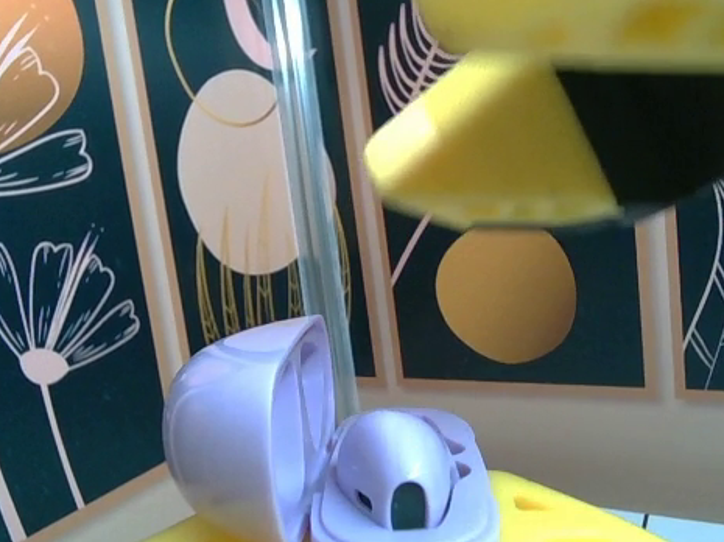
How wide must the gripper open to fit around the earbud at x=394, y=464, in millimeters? Around 13 mm.
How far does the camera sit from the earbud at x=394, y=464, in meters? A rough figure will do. Around 0.06 m.
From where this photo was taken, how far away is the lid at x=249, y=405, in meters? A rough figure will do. Around 0.06 m.
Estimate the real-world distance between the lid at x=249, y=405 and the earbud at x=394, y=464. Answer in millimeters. Around 16 mm.
